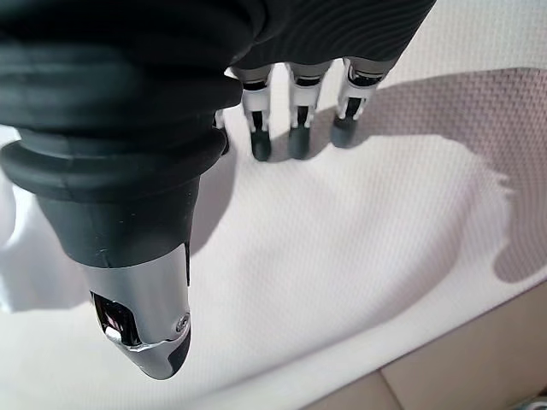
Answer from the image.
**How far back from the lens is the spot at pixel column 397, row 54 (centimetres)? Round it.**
10cm

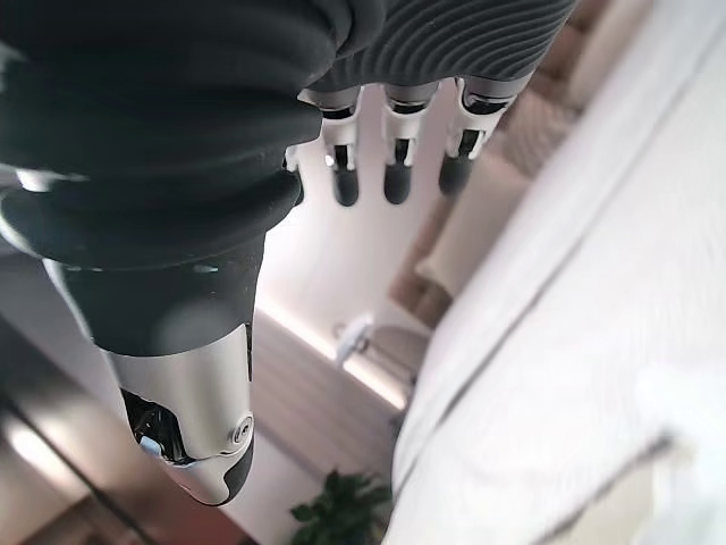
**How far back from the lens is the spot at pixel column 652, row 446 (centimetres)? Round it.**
25cm

